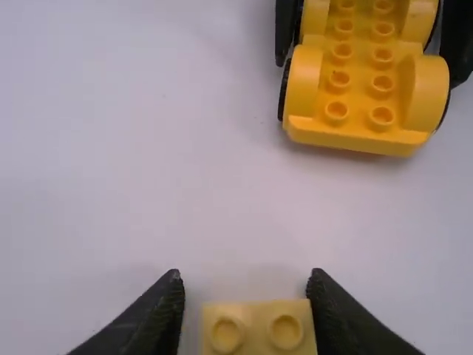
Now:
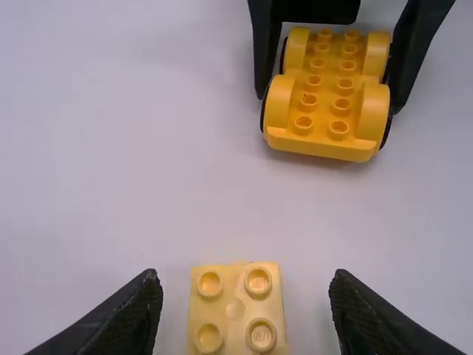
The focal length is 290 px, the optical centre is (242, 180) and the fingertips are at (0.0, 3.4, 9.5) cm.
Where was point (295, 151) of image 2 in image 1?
[324, 144]
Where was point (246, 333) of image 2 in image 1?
out of view
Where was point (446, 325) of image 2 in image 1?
out of view
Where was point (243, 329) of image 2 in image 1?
out of view
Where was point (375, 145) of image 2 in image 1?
[427, 136]
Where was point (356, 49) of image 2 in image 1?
[392, 5]
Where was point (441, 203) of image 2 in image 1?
out of view
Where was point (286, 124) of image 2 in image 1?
[313, 112]
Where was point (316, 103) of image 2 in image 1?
[350, 83]
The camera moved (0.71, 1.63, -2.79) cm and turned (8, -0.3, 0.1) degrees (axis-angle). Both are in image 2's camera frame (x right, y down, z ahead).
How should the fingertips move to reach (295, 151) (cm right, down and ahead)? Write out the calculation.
Match in image 1: (324, 144)
Lens distortion: small
Without the rotation = (324, 144) rotated by (-8, 0.3, -0.1) degrees = (325, 185)
Parallax in y = 185 - 151 = 34 px
Pixels from centre = 185 - 180 = 5 px
Depth = (focal length * move down - pixels from centre * move ahead) / parallax = (290 * 1.63 - 5 * (-2.79)) / 34 = (472.7 - (-13.95)) / 34 = 486.65 / 34 = 14.3 cm
Right of the camera = (x - centre x) * depth / focal length = (295 - 242) * 14.3 / 290 = 2.6 cm
Down from the camera = (y - centre y) * depth / focal length = (151 - 180) * 14.3 / 290 = -1.4 cm
From the fingertips = (right, down, depth) - fingertips = (2.6, -1.4, 14.3) - (0.0, 3.4, 9.5) = (2.6, -4.8, 4.8) cm
Between the fingers? no
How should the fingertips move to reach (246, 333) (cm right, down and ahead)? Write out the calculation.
Match in image 1: out of view, so can't triangulate
Estimated depth: about 8.5 cm
Right of the camera = (x - centre x) * depth / focal length = (246 - 242) * 8.5 / 290 = 0.1 cm
Down from the camera = (y - centre y) * depth / focal length = (333 - 180) * 8.5 / 290 = 4.5 cm
From the fingertips = (right, down, depth) - fingertips = (0.1, 4.5, 8.5) - (0.0, 3.4, 9.5) = (0.1, 1.1, -1.0) cm
Between the fingers? yes
